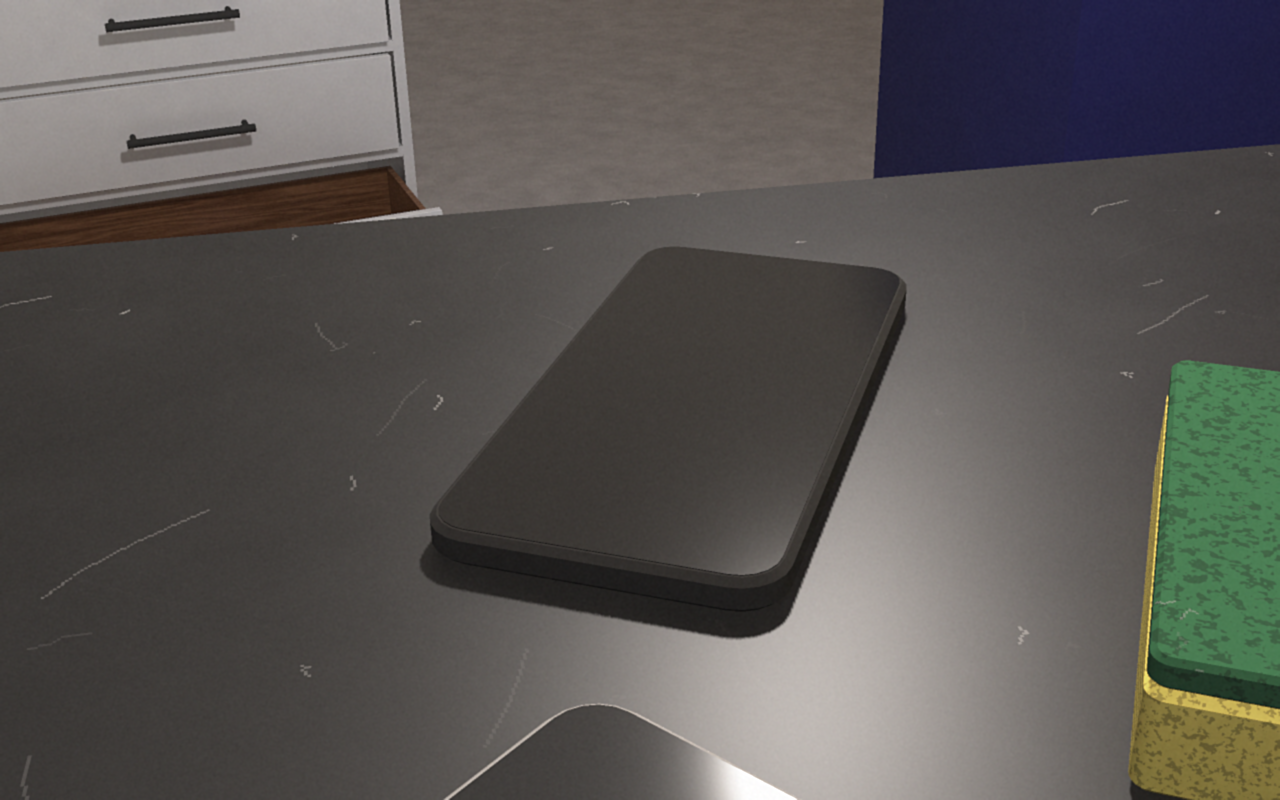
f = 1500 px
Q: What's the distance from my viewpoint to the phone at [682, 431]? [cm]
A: 33.4
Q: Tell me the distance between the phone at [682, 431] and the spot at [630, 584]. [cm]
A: 5.3
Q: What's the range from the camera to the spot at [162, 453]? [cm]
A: 34.6
